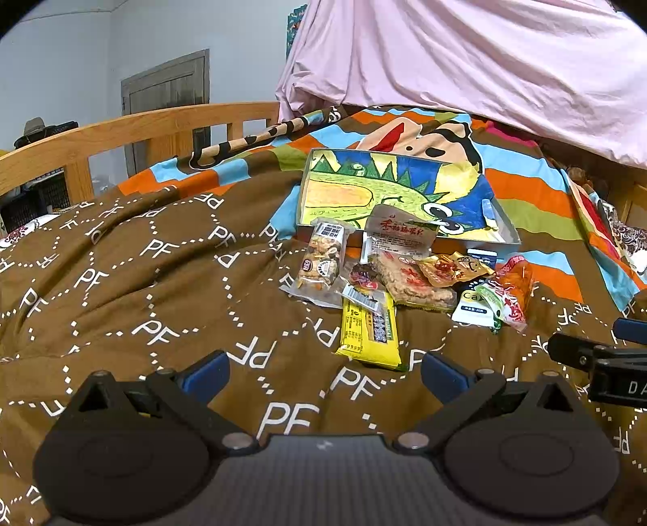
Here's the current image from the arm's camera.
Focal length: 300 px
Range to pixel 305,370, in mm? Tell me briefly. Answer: Depth: 198 millimeters.
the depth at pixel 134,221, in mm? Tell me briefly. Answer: 281 millimeters from the camera.
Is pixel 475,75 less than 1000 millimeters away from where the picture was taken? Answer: Yep
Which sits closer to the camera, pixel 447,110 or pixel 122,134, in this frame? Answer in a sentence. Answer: Pixel 122,134 is closest.
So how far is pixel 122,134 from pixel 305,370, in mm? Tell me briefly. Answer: Approximately 516 millimeters.
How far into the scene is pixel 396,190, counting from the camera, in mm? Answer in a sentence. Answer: The camera is 529 millimeters from pixel 396,190.
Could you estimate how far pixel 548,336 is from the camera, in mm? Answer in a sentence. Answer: It's about 255 millimeters away.
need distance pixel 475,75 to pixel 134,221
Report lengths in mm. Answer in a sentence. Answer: That's roughly 882 millimeters.
